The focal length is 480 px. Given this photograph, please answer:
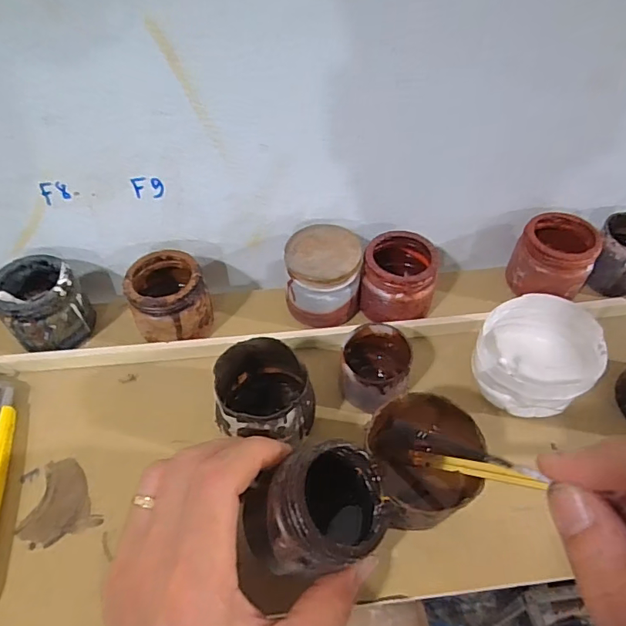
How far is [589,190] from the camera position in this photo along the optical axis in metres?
0.377

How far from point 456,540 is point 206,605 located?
15.6 cm

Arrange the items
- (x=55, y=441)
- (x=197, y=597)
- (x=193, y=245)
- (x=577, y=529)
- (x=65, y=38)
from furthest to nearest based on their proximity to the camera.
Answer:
(x=193, y=245) > (x=55, y=441) > (x=65, y=38) > (x=197, y=597) > (x=577, y=529)

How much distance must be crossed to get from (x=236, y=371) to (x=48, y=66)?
0.697 ft

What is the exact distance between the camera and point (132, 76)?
0.934ft

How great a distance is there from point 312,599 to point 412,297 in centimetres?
20.4

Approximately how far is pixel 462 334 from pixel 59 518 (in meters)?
0.301

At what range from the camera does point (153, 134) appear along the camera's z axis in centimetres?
31.1

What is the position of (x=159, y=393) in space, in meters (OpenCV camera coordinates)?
(-0.111, 0.058, 0.345)

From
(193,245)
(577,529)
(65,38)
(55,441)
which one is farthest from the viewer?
(193,245)

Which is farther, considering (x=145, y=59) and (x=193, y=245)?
(x=193, y=245)

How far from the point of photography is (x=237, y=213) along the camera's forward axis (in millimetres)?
363

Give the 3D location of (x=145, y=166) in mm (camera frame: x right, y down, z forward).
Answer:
(-115, -101, 327)

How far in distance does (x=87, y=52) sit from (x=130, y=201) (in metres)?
0.099

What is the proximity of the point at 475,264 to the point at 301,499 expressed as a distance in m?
0.289

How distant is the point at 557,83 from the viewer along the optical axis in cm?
31.8

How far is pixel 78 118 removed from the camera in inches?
11.81

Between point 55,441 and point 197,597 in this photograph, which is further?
point 55,441

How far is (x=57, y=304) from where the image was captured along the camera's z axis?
33.2 centimetres

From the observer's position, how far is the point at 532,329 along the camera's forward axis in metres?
0.347

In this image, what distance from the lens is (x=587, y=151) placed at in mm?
353

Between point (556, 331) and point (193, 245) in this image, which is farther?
point (193, 245)

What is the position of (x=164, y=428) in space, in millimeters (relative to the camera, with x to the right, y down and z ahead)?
(-103, 80, 331)
